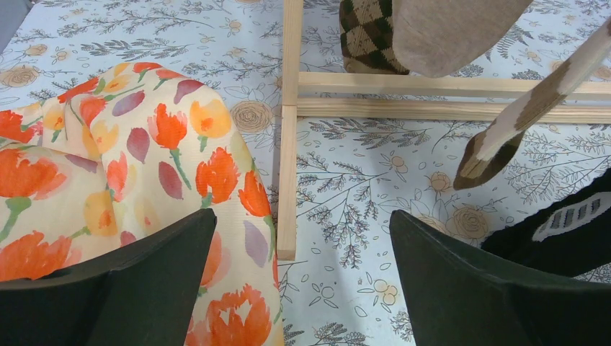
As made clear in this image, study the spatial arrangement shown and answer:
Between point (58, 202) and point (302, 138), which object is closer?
point (58, 202)

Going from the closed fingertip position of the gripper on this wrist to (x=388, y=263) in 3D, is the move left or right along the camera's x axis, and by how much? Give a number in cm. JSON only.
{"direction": "right", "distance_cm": 6.0}

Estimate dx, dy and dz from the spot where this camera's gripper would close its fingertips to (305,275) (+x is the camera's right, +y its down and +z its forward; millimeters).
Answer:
(1, 49, 61)

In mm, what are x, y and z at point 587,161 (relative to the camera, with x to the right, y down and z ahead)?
(256, -14, 280)

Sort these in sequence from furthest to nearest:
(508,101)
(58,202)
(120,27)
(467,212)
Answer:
(120,27) → (508,101) → (467,212) → (58,202)

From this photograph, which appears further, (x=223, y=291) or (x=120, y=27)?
(x=120, y=27)

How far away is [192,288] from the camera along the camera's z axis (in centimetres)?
12.3

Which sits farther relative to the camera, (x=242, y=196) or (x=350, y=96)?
(x=350, y=96)

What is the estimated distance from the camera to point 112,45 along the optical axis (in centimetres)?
31.7

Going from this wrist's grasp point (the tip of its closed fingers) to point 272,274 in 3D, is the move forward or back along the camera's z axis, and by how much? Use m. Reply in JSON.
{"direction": "forward", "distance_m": 0.043}

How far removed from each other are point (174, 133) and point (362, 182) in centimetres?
14.5

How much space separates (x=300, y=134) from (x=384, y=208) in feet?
0.317

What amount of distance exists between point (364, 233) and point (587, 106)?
0.257 metres

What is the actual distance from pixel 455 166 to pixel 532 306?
0.229 m

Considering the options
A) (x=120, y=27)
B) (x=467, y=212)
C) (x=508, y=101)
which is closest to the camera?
(x=467, y=212)

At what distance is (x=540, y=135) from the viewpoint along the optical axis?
0.293 m

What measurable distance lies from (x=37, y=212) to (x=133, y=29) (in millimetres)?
246

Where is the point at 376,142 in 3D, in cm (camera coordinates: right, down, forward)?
(6.1, -3.0, 27.5)

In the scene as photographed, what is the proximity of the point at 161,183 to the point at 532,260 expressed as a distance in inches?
8.98

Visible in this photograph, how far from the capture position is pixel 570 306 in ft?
0.163

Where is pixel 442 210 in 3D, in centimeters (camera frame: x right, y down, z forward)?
(10.7, 2.7, 24.4)

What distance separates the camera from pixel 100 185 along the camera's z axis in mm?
190

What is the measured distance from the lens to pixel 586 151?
0.940 feet

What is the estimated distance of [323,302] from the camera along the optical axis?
20.2 cm

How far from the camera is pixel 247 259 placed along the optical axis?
7.64 inches

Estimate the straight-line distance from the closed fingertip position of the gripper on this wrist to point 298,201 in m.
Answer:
0.090

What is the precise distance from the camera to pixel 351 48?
0.861 feet
